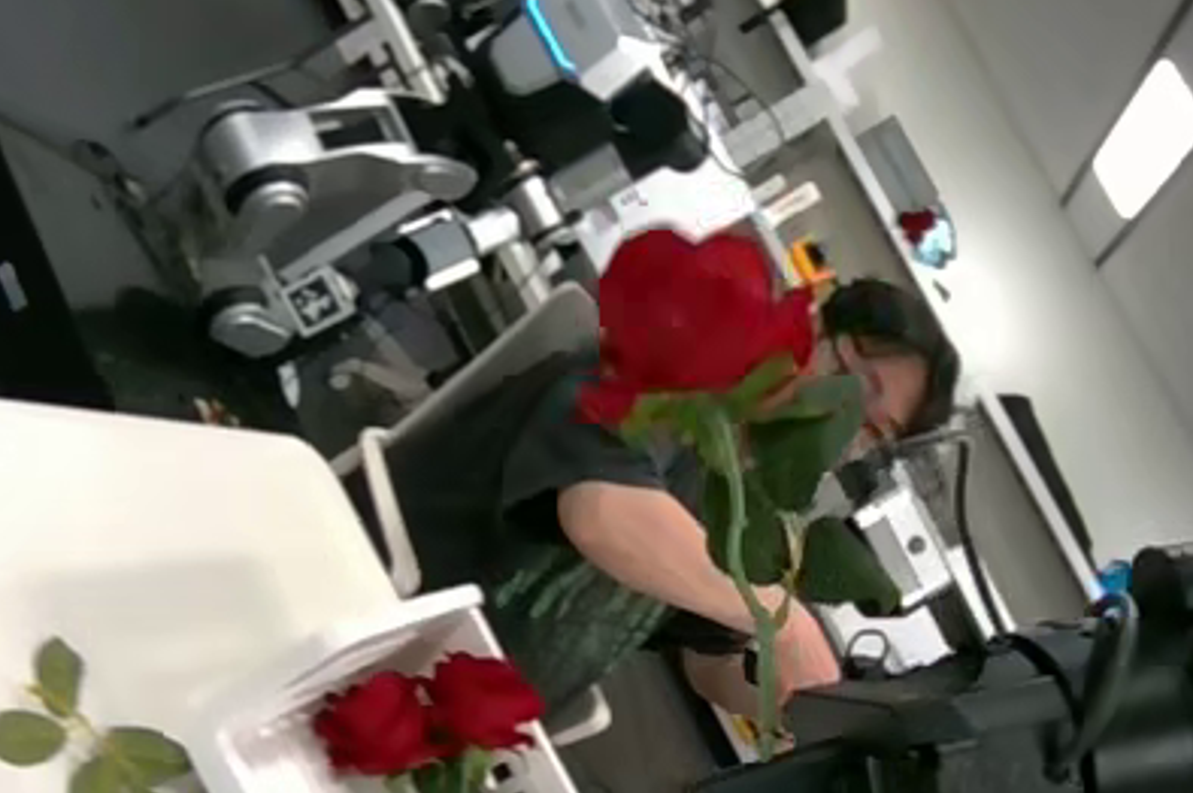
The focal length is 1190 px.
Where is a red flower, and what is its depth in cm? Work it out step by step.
Location: (464, 700)
Edge pixels: (430, 707), (538, 696)
Span in pixels = √((538 − 430)² + (707 − 696)²) = 109 px
Physical span ≈ 7.7 cm
Depth = focal length × physical span ÷ span in pixels = 1190 × 7.7 ÷ 109 = 84.1 cm
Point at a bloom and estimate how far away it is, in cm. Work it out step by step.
Location: (389, 721)
Edge pixels: (326, 744), (426, 710)
Span in pixels = √((426 − 326)² + (744 − 710)²) = 106 px
Physical span ≈ 6.7 cm
Depth = focal length × physical span ÷ span in pixels = 1190 × 6.7 ÷ 106 = 75.2 cm
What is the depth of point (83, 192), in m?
2.195
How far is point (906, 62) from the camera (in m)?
5.730
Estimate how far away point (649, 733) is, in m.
4.766
